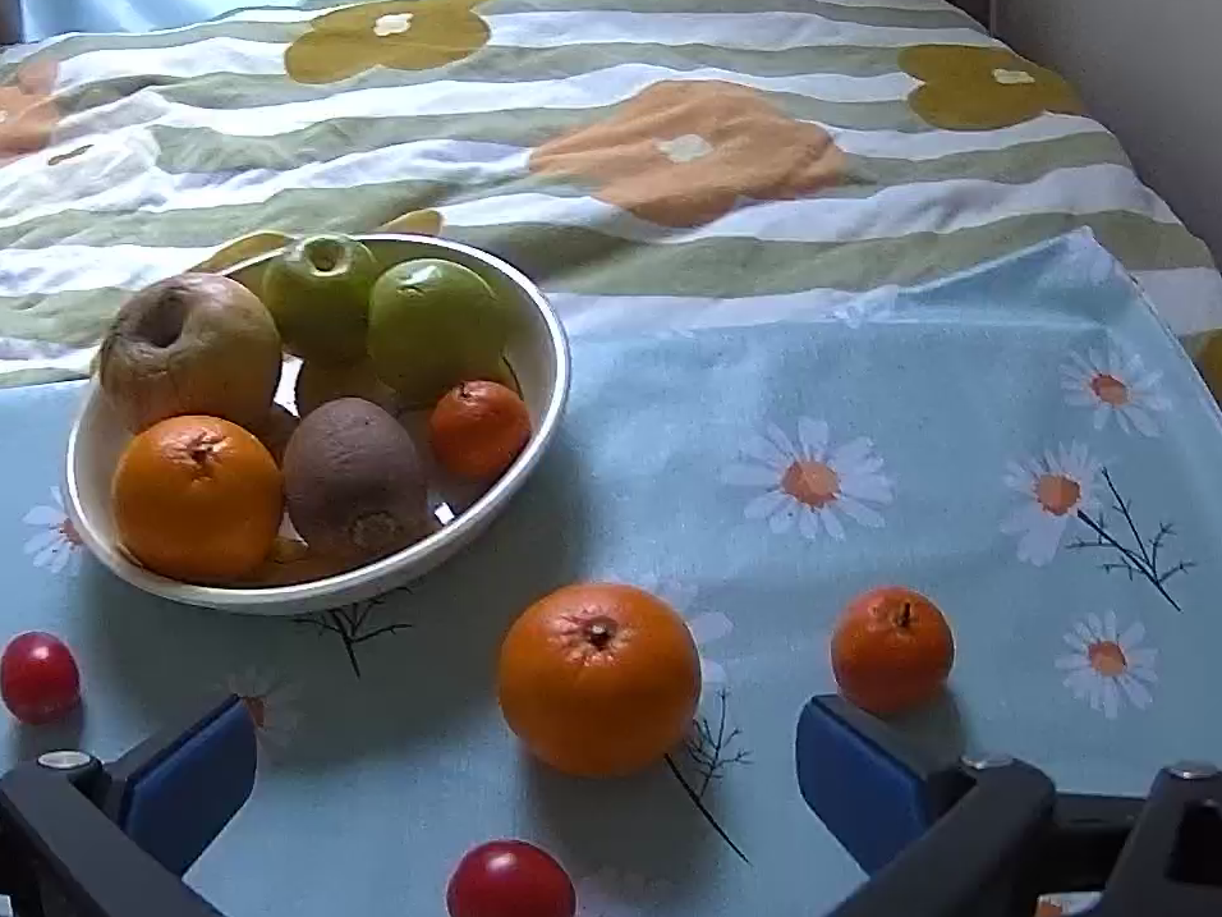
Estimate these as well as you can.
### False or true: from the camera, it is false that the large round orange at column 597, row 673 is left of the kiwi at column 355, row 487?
True

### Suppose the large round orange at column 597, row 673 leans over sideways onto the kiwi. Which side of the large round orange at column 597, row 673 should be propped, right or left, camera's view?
Left

